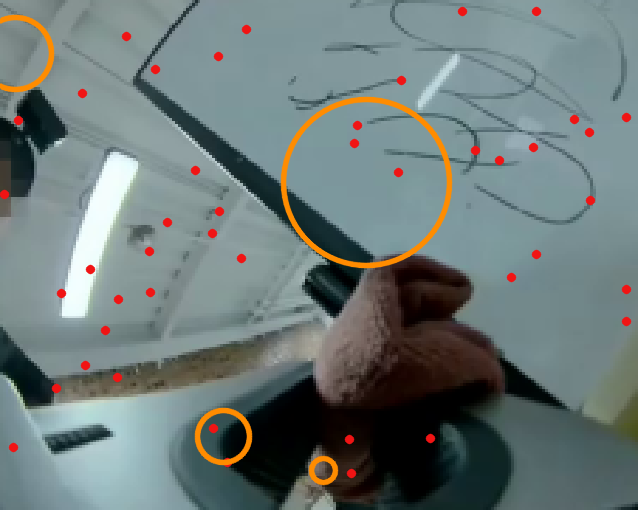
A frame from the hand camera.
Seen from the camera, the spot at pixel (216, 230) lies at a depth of 2.11 m.
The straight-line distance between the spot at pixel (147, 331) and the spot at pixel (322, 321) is 3.30 m.
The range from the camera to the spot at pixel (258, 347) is 3.21 m.
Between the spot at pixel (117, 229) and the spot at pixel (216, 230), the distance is 0.79 m.
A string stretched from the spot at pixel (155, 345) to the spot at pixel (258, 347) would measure 1.34 m.
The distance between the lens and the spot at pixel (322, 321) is 4.98 m.
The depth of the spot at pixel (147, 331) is 2.32 m.
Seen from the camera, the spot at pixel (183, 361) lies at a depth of 2.28 m.
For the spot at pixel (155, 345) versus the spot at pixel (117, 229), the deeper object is the spot at pixel (155, 345).
